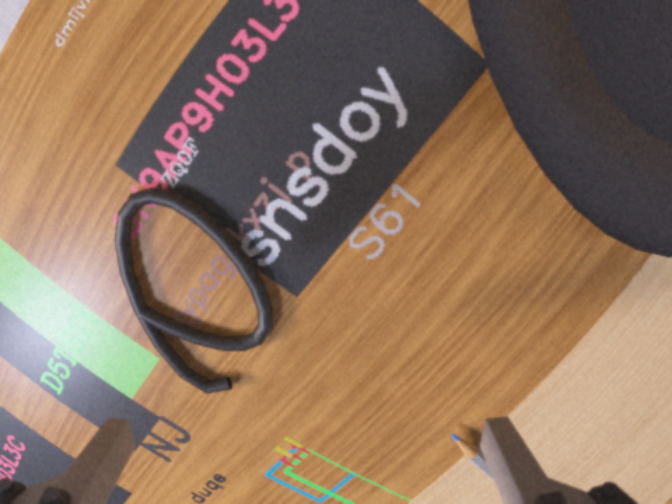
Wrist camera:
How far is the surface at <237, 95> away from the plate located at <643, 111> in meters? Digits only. 0.164
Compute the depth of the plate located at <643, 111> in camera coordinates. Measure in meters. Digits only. 0.157
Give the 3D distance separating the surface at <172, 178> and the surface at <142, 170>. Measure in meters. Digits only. 0.013
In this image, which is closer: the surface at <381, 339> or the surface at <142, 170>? surface at <142, 170>
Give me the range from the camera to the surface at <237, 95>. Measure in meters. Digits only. 0.155
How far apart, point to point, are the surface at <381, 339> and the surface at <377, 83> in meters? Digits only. 0.102
